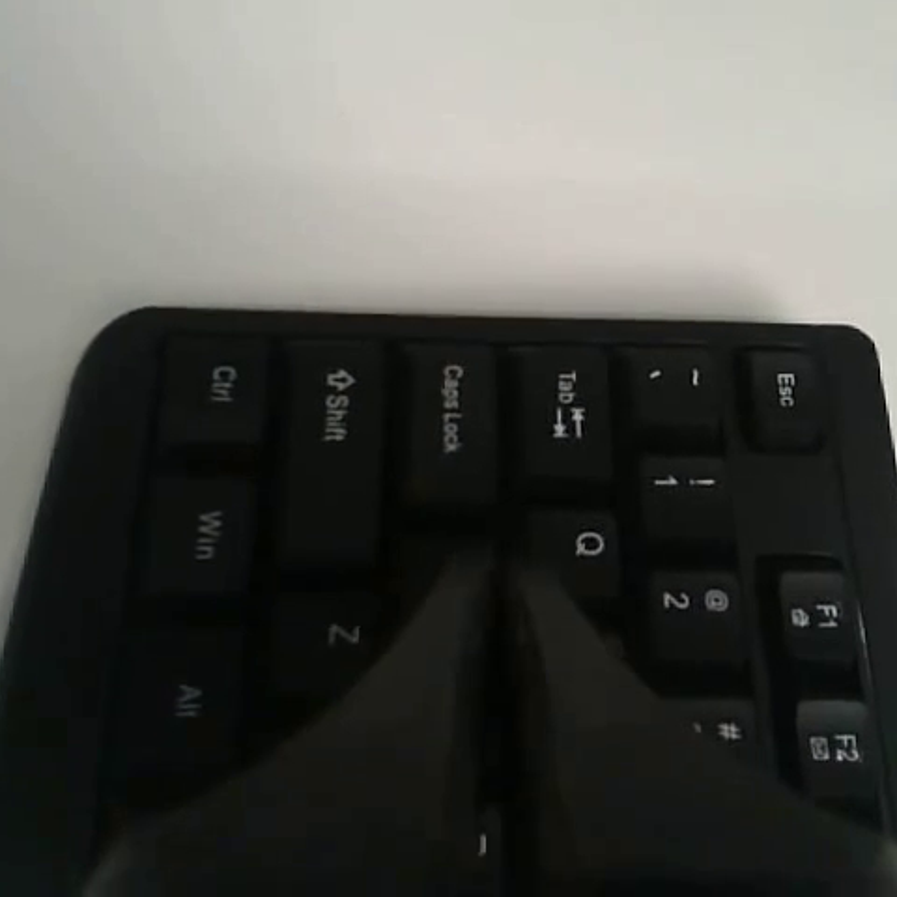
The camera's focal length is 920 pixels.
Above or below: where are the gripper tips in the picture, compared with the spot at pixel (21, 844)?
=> In the picture, the gripper tips are above the spot at pixel (21, 844).
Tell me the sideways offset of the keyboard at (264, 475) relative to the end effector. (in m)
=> Should be 0.036m to the left.
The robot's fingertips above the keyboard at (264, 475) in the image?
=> No.
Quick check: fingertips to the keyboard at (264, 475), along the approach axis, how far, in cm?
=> About 3.2cm, forward only.
